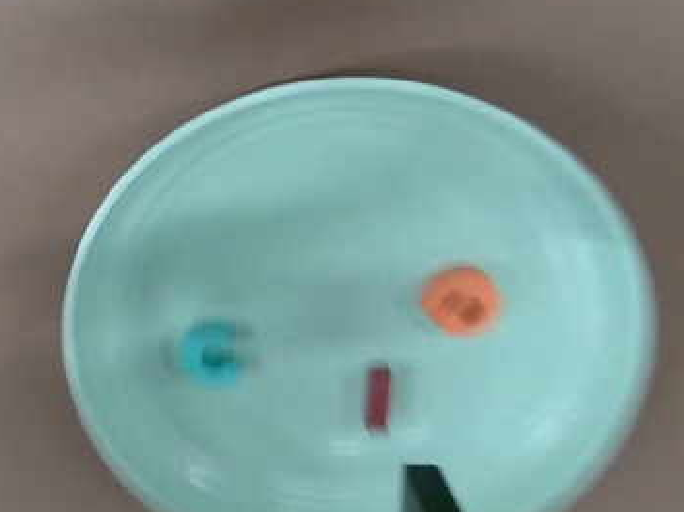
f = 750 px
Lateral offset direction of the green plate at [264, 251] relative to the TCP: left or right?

Right, that's it.

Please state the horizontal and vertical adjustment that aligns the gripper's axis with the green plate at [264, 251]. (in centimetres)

It's 2 centimetres right and 4 centimetres up in the gripper's frame.

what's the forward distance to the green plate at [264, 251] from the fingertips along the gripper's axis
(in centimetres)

10 centimetres ahead.

